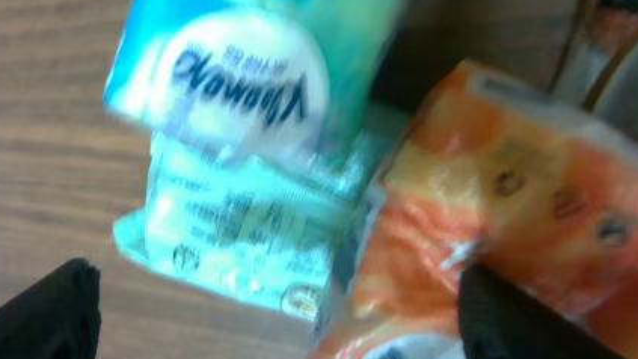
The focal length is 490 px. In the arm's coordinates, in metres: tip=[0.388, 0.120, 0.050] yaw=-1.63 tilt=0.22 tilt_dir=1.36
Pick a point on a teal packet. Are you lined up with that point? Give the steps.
Teal packet: pixel (237, 230)
Spot straight below the gripper: (319, 195)
Gap right in the picture ≈ -0.022 m
Gap up in the picture ≈ -0.013 m
Picture right, in the arm's axes = (cos(yaw), sin(yaw)) = (cos(-1.63), sin(-1.63)) = (-0.059, -0.998)
Picture up, in the arm's axes = (-sin(yaw), cos(yaw)) = (0.998, -0.059)
Move = gap right * picture right + gap up * picture up = -0.022 * (-0.059, -0.998) + (-0.013) * (0.998, -0.059) = (-0.012, 0.023) m
Target = tip + move = (0.388, 0.120) + (-0.012, 0.023) = (0.376, 0.143) m
Distance to move = sqrt((-0.012)^2 + 0.023^2) = 0.026 m
Lined up (within 0.02 m)? 0.026 >= 0.02, so no
